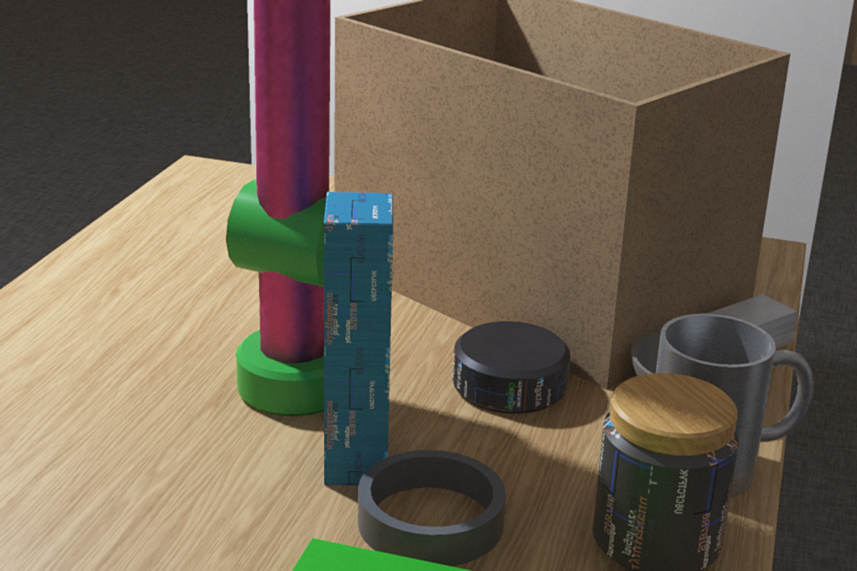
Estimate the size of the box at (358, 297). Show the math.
True size: about 18.9 cm
Opposite edges: (358, 193), (358, 482)
Size in the image = 482 - 193 = 289 px
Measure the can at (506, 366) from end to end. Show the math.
True size: about 8.2 cm
Opposite edges: (454, 362), (567, 372)
Size in the image = sqrt((567 - 454)^2 + (372 - 362)^2) = 113 px
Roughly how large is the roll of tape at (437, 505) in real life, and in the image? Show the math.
True size: about 9.1 cm
Opposite edges: (358, 490), (503, 519)
Size in the image = sqrt((503 - 358)^2 + (519 - 490)^2) = 148 px
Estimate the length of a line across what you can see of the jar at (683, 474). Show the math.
True size: about 7.7 cm
Opposite edges: (599, 466), (732, 480)
Size in the image = sqrt((732 - 599)^2 + (480 - 466)^2) = 134 px
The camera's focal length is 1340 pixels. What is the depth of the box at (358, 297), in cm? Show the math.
Depth = focal length * true size / size in the image = 1340 * 18.9 / 289 = 87.6 cm
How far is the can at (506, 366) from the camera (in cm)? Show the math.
Depth = focal length * true size / size in the image = 1340 * 8.2 / 113 = 97.2 cm
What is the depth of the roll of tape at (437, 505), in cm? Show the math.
Depth = focal length * true size / size in the image = 1340 * 9.1 / 148 = 82.4 cm
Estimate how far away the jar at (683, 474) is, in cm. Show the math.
Depth = focal length * true size / size in the image = 1340 * 7.7 / 134 = 77.0 cm
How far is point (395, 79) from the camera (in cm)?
105.6
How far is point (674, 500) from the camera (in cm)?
76.6
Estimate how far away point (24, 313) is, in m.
1.075
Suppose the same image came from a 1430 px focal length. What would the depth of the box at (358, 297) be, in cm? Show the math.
Depth = focal length * true size / size in the image = 1430 * 18.9 / 289 = 93.5 cm
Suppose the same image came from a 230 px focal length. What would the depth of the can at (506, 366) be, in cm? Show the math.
Depth = focal length * true size / size in the image = 230 * 8.2 / 113 = 16.7 cm
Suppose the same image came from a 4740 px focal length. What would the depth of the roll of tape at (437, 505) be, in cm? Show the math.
Depth = focal length * true size / size in the image = 4740 * 9.1 / 148 = 291.4 cm
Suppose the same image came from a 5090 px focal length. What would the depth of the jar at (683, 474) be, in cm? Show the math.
Depth = focal length * true size / size in the image = 5090 * 7.7 / 134 = 292.5 cm
